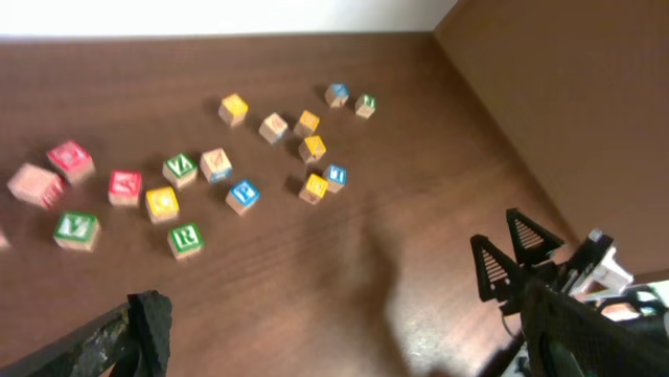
In order to align with the yellow cube at (161, 198), should the arm translate left or right?
left

Tell me how much farther the gripper must advance to line up with the yellow cube at (161, 198). Give it in millimetres. No need to be exact.
~299 mm

